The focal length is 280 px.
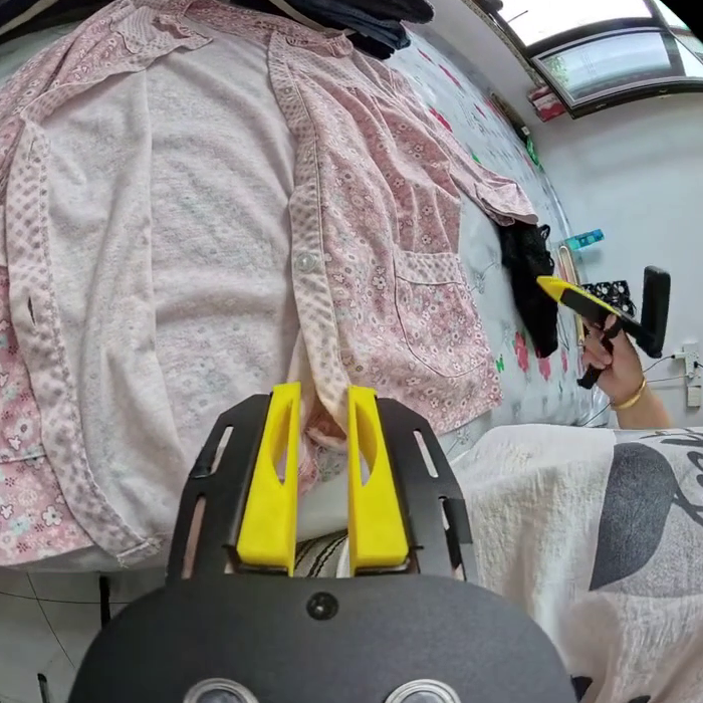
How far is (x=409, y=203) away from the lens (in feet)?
0.900

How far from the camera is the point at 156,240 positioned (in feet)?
0.464

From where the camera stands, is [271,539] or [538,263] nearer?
[271,539]

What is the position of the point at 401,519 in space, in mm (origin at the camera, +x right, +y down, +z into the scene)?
(14, 43, 65)

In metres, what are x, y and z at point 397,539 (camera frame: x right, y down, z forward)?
(0.012, 0.046, 0.060)

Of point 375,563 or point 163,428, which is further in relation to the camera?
point 163,428

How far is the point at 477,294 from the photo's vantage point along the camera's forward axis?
367mm

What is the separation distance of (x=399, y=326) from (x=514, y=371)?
0.287 meters

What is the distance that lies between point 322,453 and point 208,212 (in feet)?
0.601

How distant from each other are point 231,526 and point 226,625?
0.026 m

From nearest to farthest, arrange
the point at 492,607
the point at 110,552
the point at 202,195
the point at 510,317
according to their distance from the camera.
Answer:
the point at 492,607 → the point at 110,552 → the point at 202,195 → the point at 510,317

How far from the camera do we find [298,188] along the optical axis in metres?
0.204

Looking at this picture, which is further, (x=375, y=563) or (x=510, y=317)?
(x=510, y=317)

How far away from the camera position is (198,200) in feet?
0.523

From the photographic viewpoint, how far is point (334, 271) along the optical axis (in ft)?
0.628

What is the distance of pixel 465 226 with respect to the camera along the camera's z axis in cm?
39.3

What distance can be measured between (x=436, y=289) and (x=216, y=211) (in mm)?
209

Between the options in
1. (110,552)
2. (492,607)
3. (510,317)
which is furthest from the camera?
(510,317)

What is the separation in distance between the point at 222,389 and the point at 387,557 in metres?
0.130

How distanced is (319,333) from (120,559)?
18.5 centimetres

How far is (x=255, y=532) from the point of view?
5.8 cm

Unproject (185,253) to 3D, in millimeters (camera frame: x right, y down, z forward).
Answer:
(-100, -63, 151)

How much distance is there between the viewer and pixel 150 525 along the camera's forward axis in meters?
0.107
